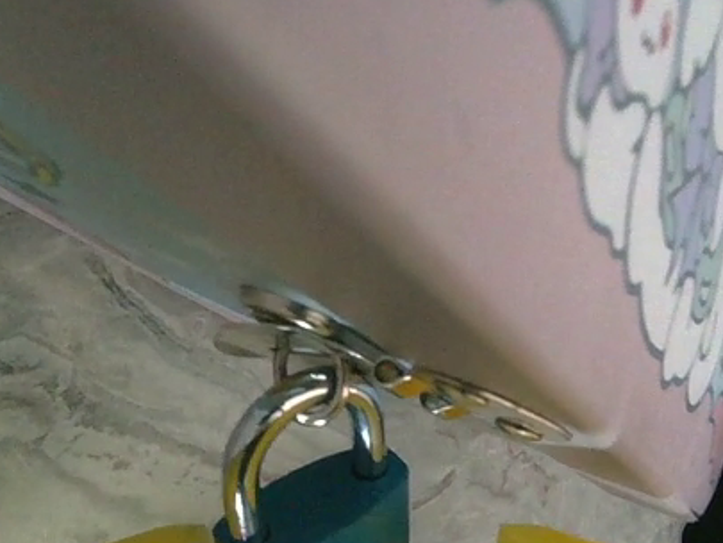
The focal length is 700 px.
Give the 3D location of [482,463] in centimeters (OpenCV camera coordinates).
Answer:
(4.1, 6.5, 23.6)

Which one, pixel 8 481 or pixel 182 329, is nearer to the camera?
pixel 8 481

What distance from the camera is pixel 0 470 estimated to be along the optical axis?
0.314 ft

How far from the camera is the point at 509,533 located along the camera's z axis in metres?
0.09

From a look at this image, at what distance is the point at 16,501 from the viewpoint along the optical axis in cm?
9.9

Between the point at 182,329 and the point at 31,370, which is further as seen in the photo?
the point at 182,329

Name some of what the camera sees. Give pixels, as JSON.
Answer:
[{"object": "tin", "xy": [300, 102]}]

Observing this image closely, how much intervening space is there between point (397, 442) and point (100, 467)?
92 millimetres

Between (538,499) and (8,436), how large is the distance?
0.24m

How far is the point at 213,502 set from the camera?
0.13 m

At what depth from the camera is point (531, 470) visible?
0.28 meters

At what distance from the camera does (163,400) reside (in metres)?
0.12

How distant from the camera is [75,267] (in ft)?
0.33

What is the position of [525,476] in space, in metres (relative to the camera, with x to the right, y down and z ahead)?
(0.064, 0.080, 0.272)

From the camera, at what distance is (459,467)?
0.727 ft

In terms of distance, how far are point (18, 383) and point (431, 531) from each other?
0.497 feet
